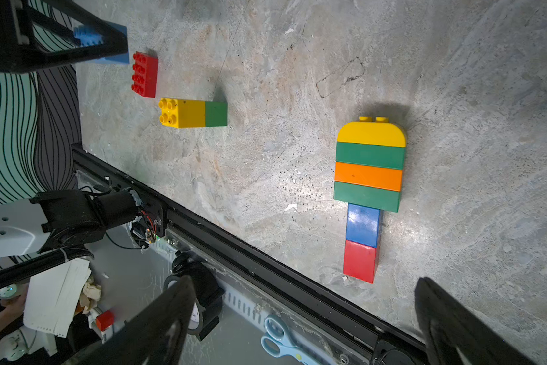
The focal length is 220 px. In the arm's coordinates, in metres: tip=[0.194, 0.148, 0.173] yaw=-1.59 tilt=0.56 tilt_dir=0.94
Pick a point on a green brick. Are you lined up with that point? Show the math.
Green brick: at (366, 196)
Going straight down, the gripper lands at: (367, 200)
Offset right in the image ≈ -0.001 m
Offset up in the image ≈ 0.004 m
Image right, in the arm's axes = (cos(yaw), sin(yaw)) = (cos(-1.59), sin(-1.59)) = (-0.019, -1.000)
Image up, in the arm's axes = (-sin(yaw), cos(yaw)) = (1.000, -0.019)
Move = offset right · image right + offset up · image up = -0.001 · (-0.019, -1.000) + 0.004 · (1.000, -0.019) = (0.004, 0.001) m
Goal = tip + move = (0.194, 0.148) + (0.004, 0.001) = (0.198, 0.149) m
Distance to move = √(0.004² + 0.001²) = 0.004 m
Lined up (within 0.02 m)? 0.004 < 0.02, so yes
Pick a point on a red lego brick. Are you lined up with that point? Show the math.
Red lego brick: at (145, 67)
Going straight down, the gripper lands at: (367, 200)
Offset right in the image ≈ -0.374 m
Offset up in the image ≈ 0.157 m
Image right, in the arm's axes = (cos(yaw), sin(yaw)) = (cos(-1.59), sin(-1.59)) = (-0.019, -1.000)
Image up, in the arm's axes = (-sin(yaw), cos(yaw)) = (1.000, -0.019)
Move = offset right · image right + offset up · image up = -0.374 · (-0.019, -1.000) + 0.157 · (1.000, -0.019) = (0.164, 0.371) m
Goal = tip + move = (0.194, 0.148) + (0.164, 0.371) = (0.358, 0.519) m
Distance to move = √(0.164² + 0.371²) = 0.406 m
Lined up (within 0.02 m)? 0.406 ≥ 0.02, so no
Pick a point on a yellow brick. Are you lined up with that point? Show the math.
Yellow brick: at (182, 112)
Going straight down, the gripper lands at: (367, 200)
Offset right in the image ≈ -0.215 m
Offset up in the image ≈ 0.081 m
Image right, in the arm's axes = (cos(yaw), sin(yaw)) = (cos(-1.59), sin(-1.59)) = (-0.019, -1.000)
Image up, in the arm's axes = (-sin(yaw), cos(yaw)) = (1.000, -0.019)
Move = offset right · image right + offset up · image up = -0.215 · (-0.019, -1.000) + 0.081 · (1.000, -0.019) = (0.085, 0.213) m
Goal = tip + move = (0.194, 0.148) + (0.085, 0.213) = (0.279, 0.361) m
Distance to move = √(0.085² + 0.213²) = 0.229 m
Lined up (within 0.02 m)? 0.229 ≥ 0.02, so no
